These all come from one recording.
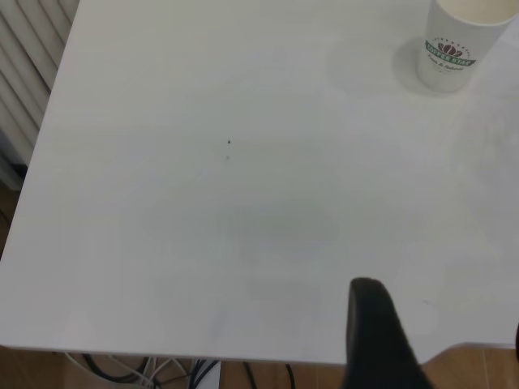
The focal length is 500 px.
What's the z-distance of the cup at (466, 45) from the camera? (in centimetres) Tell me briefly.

The cup at (466, 45) sits 50.5 cm from the camera.

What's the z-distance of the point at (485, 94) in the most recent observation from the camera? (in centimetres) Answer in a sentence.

The estimated depth of the point at (485, 94) in the most recent observation from the camera is 58.8 cm.

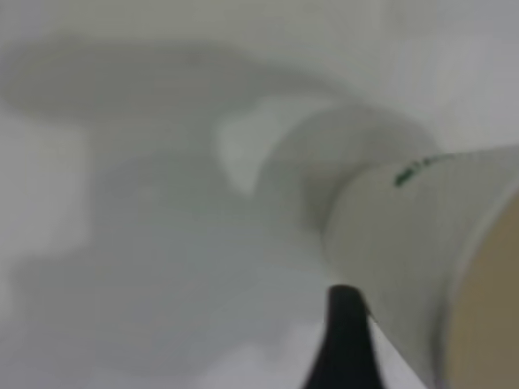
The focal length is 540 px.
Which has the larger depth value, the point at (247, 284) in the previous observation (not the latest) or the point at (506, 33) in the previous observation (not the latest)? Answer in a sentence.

Between the point at (247, 284) in the previous observation (not the latest) and the point at (506, 33) in the previous observation (not the latest), the more distant from the lens is the point at (506, 33) in the previous observation (not the latest).

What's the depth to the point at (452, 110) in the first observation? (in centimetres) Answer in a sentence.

From the lens, the point at (452, 110) in the first observation is about 57.9 cm away.

